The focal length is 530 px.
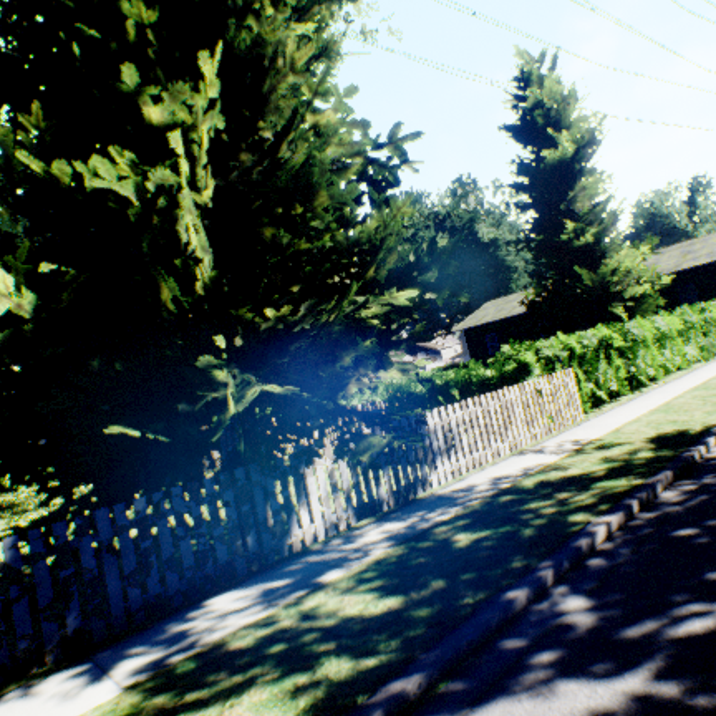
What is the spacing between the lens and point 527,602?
14.0ft

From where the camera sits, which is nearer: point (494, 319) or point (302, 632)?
point (302, 632)

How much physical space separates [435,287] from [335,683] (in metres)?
4.63

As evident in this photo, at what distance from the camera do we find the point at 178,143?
478cm

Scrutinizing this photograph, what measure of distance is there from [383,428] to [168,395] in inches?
134

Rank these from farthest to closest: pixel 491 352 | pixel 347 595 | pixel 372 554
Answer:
pixel 491 352, pixel 372 554, pixel 347 595

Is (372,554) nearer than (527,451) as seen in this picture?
Yes

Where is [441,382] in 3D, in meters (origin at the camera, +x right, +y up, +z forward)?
(2.04, -0.54, 12.58)

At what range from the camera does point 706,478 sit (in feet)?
20.4

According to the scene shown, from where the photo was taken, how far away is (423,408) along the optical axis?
1306 cm

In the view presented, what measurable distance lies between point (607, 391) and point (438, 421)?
24.5ft

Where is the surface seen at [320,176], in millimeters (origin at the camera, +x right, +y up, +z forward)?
(-363, 1873, 5380)

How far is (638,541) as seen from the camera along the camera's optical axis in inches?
195

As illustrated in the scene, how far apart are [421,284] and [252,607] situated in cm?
418

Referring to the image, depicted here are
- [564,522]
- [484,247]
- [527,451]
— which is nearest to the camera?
[564,522]

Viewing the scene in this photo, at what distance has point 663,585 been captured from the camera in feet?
13.2

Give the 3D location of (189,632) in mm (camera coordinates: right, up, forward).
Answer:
(-1521, -2512, 5231)

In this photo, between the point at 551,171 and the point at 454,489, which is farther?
the point at 551,171

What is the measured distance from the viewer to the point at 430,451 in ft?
29.1

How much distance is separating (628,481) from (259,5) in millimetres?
7585

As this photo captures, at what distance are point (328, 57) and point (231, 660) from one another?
8923mm

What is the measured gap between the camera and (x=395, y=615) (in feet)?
14.6

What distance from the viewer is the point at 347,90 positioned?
654 cm
